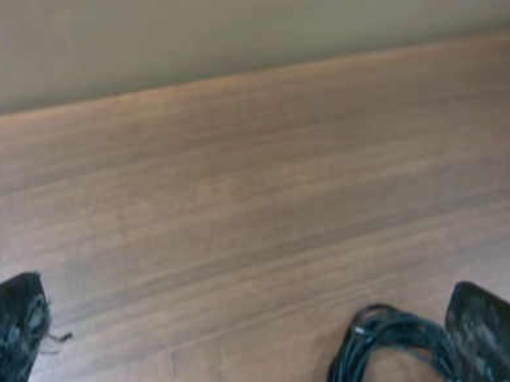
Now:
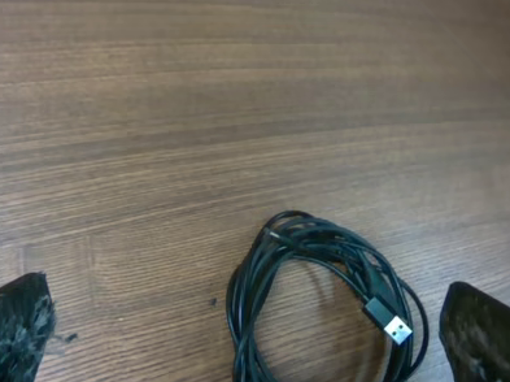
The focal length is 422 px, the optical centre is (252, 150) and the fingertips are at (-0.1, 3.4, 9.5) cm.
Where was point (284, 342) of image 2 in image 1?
out of view
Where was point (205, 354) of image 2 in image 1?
out of view
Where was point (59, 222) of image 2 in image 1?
[193, 331]
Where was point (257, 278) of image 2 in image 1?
[351, 369]
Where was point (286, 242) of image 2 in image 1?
[370, 335]
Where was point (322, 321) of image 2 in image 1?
out of view
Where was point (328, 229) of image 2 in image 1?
[408, 320]
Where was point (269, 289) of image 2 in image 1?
[362, 377]
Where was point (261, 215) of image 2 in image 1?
[349, 310]
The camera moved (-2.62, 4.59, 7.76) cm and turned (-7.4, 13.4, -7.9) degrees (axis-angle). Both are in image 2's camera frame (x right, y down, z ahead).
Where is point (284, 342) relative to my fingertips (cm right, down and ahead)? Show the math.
Same point in image 1: out of view, so can't triangulate
Depth by eye ≈ 26.2 cm
Right of the camera = (x - centre x) * depth / focal length = (284 - 252) * 26.2 / 422 = 2.0 cm
Down from the camera = (y - centre y) * depth / focal length = (342 - 150) * 26.2 / 422 = 11.9 cm
Offset = (right, down, depth) - fingertips = (2.0, 11.9, 26.2) - (-0.1, 3.4, 9.5) = (2.1, 8.5, 16.7) cm
Would the fingertips close on that exact spot? no
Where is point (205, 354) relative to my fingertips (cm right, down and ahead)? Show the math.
Same point in image 1: out of view, so can't triangulate
Depth by eye ≈ 24.5 cm
Right of the camera = (x - centre x) * depth / focal length = (205 - 252) * 24.5 / 422 = -2.7 cm
Down from the camera = (y - centre y) * depth / focal length = (354 - 150) * 24.5 / 422 = 11.8 cm
Offset = (right, down, depth) - fingertips = (-2.7, 11.8, 24.5) - (-0.1, 3.4, 9.5) = (-2.6, 8.4, 15.0) cm
Would the fingertips close on that exact spot? no
